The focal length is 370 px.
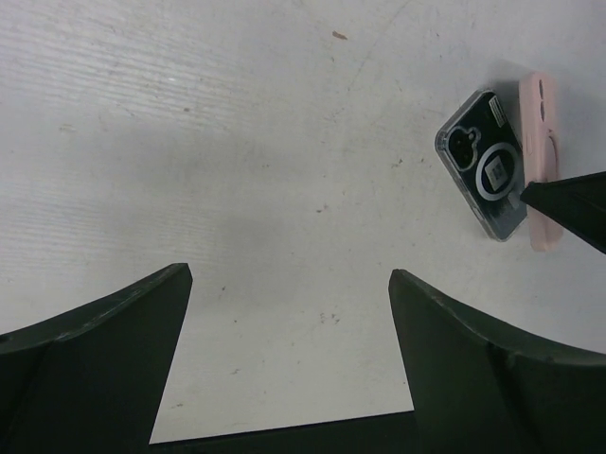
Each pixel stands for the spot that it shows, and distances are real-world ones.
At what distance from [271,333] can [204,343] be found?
56 mm

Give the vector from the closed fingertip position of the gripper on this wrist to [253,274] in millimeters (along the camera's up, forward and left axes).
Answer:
(-17, 147, 33)

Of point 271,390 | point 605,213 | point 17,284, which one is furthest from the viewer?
point 271,390

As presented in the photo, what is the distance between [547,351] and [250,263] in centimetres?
24.0

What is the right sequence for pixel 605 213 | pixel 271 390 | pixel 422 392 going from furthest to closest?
1. pixel 271 390
2. pixel 605 213
3. pixel 422 392

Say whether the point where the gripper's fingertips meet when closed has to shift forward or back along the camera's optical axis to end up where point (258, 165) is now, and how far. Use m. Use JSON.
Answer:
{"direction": "forward", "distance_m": 0.125}

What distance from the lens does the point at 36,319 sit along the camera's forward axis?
24.4cm

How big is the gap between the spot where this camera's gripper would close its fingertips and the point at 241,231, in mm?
140

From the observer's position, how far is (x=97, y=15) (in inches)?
8.36

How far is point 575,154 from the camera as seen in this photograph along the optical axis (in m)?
0.408

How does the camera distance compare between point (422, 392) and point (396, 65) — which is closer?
point (422, 392)

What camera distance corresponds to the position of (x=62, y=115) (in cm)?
21.9

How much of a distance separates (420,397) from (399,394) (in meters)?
0.329

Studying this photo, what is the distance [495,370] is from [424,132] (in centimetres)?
28.6

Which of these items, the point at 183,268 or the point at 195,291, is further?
the point at 195,291

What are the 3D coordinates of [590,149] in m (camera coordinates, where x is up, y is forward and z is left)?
(0.092, 0.416, -0.327)

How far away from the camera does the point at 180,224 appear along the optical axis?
0.866 feet

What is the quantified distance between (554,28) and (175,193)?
37.4cm

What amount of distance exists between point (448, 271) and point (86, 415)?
361 mm

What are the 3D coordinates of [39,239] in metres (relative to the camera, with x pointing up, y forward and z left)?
(-0.005, 0.232, 0.165)

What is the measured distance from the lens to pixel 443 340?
94 millimetres

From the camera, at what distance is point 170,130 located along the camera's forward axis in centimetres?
24.5

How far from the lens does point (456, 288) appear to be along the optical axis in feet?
1.291

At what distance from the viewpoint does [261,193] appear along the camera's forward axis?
0.921ft

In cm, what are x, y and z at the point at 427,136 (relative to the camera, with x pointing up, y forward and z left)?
(8.3, 32.5, -11.1)

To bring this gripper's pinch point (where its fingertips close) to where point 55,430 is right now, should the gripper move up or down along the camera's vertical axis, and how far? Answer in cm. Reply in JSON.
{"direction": "down", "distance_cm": 2.2}
